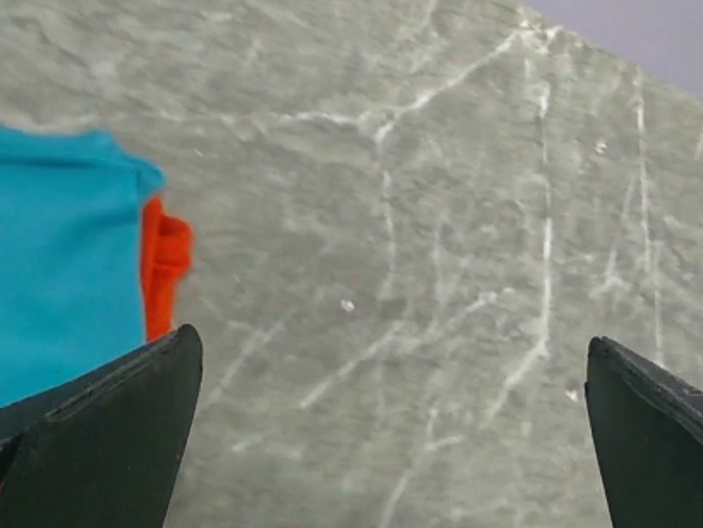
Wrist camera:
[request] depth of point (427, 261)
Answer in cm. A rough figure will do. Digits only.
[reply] 44
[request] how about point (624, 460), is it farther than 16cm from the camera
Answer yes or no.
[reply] no
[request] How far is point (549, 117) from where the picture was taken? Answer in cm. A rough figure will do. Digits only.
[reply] 50
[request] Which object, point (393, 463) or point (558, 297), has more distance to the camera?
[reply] point (558, 297)
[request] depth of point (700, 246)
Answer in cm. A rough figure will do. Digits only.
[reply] 54
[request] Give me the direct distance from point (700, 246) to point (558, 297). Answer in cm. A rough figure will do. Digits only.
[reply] 16
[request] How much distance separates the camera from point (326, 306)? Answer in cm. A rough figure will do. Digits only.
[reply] 41
